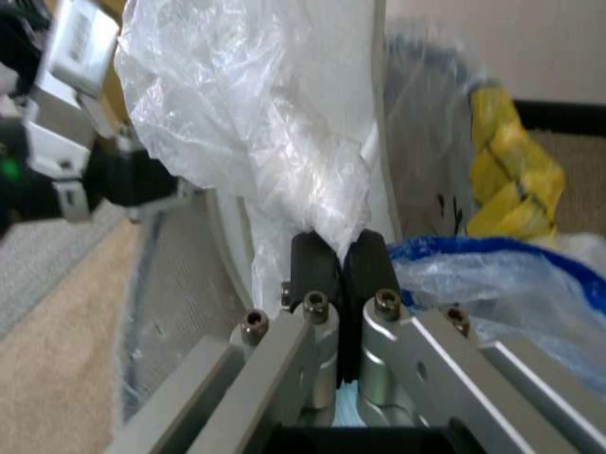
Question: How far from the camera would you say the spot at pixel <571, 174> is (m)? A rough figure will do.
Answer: Close to 0.64 metres.

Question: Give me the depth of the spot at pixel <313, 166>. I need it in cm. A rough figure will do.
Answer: That's 13 centimetres.

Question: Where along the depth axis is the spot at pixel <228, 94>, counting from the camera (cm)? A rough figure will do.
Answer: Close to 14 centimetres.

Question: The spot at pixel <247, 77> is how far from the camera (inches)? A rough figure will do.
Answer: 6 inches from the camera.

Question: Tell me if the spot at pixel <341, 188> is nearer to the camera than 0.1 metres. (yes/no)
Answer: no

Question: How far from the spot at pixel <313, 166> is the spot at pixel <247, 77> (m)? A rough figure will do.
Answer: About 0.04 metres, straight-line.

